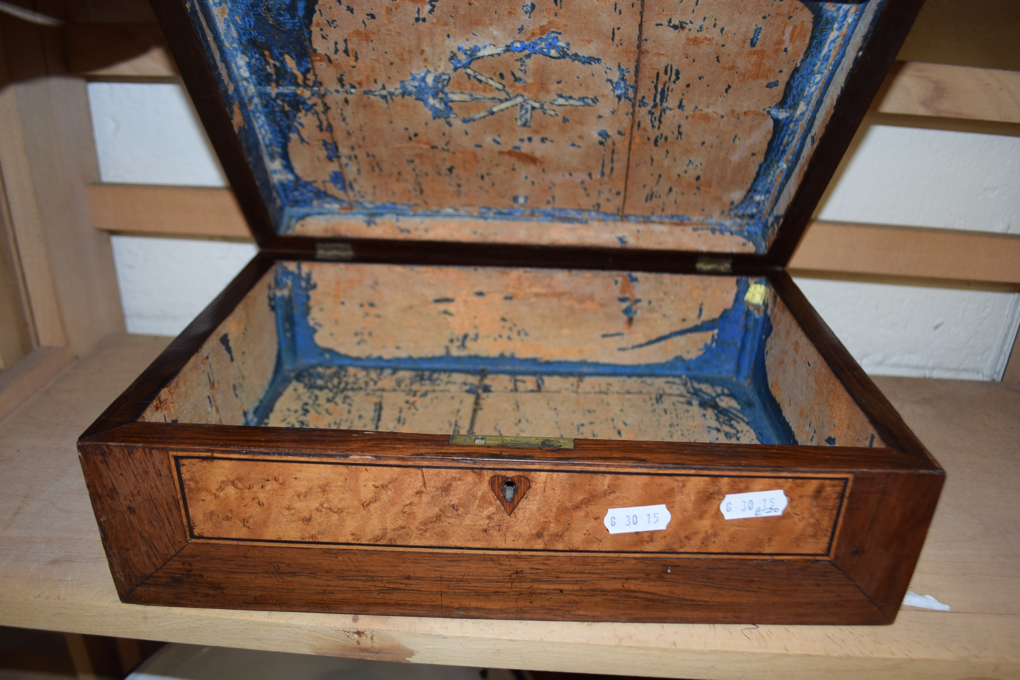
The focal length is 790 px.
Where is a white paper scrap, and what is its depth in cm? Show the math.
Pixel: (637, 519)
Opposite edges: (602, 521), (671, 517)
Size in the image = √((671 - 602)² + (521 - 517)²) = 69 px
Real size ≈ 2.7 cm
Distance from the camera = focal length × real size / size in the image = 790 × 2.7 / 69 = 30.9 cm
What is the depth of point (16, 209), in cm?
45.3
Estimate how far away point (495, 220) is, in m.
0.47
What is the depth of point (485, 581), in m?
0.32
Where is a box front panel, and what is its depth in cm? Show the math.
Pixel: (499, 515)
Opposite edges: (183, 500), (836, 515)
Size in the image = √((836 - 183)² + (515 - 500)²) = 653 px
Real size ≈ 25.4 cm
Distance from the camera = focal length × real size / size in the image = 790 × 25.4 / 653 = 30.7 cm
